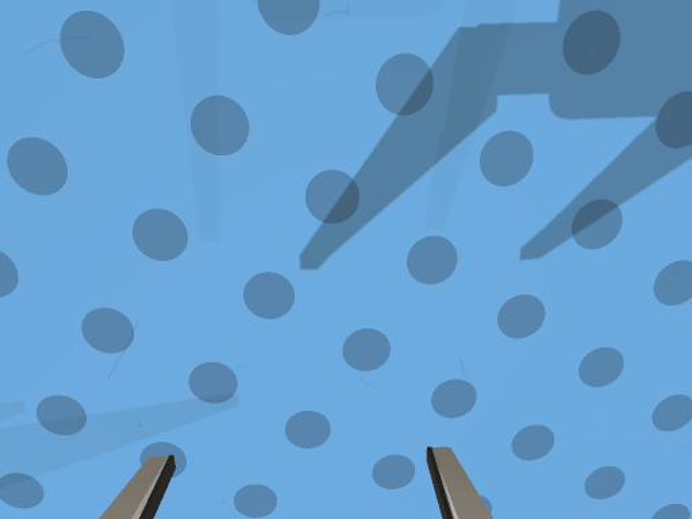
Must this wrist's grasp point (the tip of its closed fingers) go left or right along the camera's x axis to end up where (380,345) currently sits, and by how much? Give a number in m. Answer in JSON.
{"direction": "right", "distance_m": 0.025}

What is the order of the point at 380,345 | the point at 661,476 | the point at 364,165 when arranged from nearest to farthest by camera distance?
the point at 364,165 → the point at 380,345 → the point at 661,476

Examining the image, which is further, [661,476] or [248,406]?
[661,476]

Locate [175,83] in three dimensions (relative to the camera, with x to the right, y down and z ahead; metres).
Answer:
(-0.052, -0.053, 0.135)

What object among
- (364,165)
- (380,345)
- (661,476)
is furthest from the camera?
(661,476)

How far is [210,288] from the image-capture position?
0.157m

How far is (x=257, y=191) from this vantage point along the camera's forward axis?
5.79 inches

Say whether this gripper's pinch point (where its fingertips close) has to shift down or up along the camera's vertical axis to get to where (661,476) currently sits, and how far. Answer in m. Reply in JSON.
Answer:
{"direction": "down", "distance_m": 0.041}

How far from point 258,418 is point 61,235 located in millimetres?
96

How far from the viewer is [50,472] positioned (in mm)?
177

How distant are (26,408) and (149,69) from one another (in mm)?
133

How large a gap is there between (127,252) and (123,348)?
3.7cm

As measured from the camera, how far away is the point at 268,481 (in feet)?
0.605

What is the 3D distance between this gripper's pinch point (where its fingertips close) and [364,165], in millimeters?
90

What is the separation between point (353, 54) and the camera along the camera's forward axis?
0.445 feet

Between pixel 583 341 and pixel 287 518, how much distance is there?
5.59 inches

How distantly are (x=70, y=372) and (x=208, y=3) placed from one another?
5.32 inches

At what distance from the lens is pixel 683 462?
0.634 ft

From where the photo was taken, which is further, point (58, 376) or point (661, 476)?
point (661, 476)

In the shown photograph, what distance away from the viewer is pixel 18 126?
0.137m

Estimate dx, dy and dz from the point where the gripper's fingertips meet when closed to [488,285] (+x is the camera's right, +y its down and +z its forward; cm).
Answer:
(6.4, -4.4, 4.1)

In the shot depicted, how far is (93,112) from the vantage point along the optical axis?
137 millimetres

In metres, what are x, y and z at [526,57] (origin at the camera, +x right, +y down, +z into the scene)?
(0.056, -0.063, 0.139)

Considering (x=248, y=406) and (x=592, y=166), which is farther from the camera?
(x=248, y=406)

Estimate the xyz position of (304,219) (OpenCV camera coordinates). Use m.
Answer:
(-0.014, -0.013, 0.151)

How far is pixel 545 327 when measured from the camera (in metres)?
0.169
